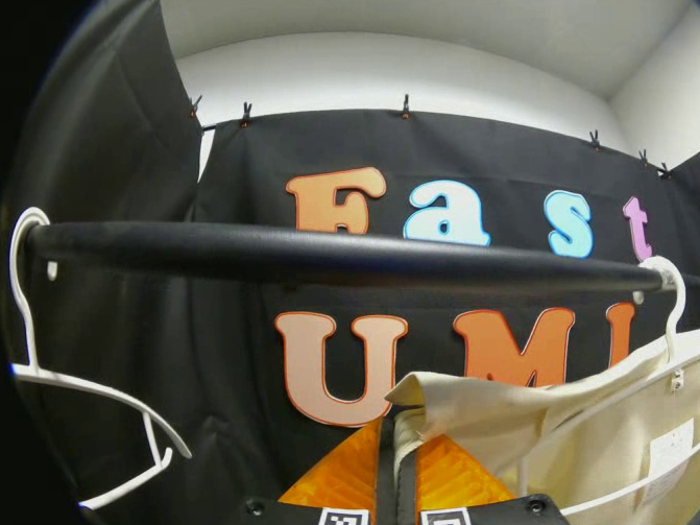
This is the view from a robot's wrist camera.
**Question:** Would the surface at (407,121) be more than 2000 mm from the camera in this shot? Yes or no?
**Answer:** no

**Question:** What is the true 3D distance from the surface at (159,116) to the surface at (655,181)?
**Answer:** roughly 1988 mm

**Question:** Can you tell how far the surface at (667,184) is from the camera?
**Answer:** roughly 1026 mm

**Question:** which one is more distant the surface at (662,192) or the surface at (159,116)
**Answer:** the surface at (662,192)

